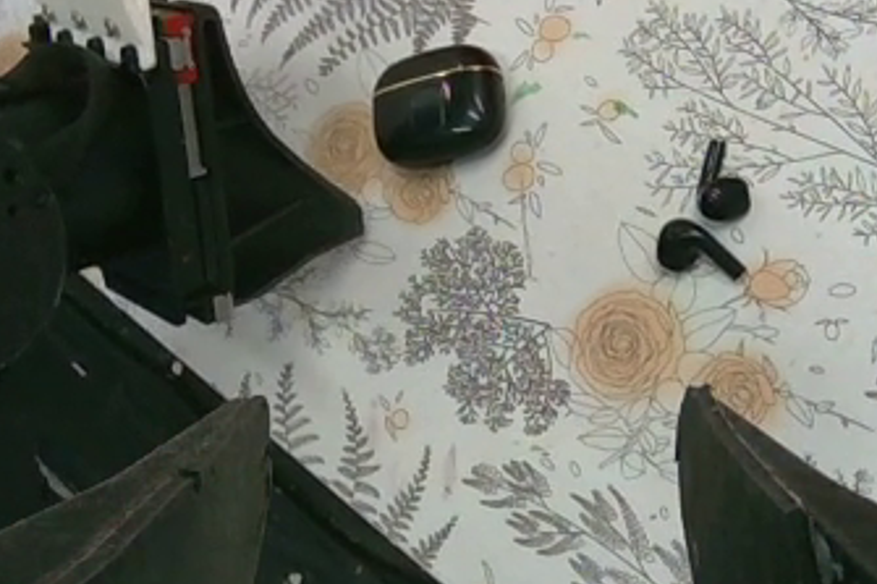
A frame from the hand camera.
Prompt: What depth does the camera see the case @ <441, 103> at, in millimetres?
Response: Roughly 386 millimetres.

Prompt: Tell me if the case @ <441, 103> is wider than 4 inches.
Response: No.

